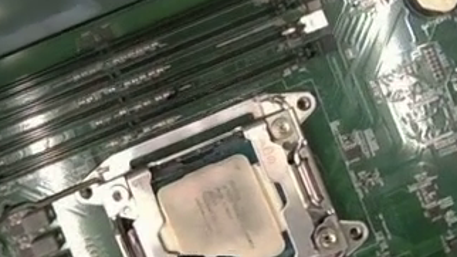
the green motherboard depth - 22.6 centimeters
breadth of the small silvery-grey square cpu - 4.7 centimeters
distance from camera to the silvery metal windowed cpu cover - 21.9 centimeters
